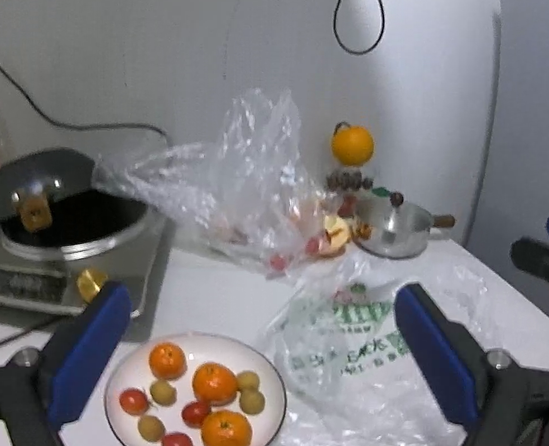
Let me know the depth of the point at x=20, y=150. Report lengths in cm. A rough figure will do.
65 cm

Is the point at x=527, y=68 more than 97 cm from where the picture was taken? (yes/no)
No

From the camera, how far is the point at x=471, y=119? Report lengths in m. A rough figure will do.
0.91 m

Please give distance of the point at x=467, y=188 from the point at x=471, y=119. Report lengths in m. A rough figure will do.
0.23 m

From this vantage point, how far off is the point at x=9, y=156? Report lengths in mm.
625 mm

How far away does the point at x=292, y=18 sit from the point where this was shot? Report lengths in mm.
689 mm

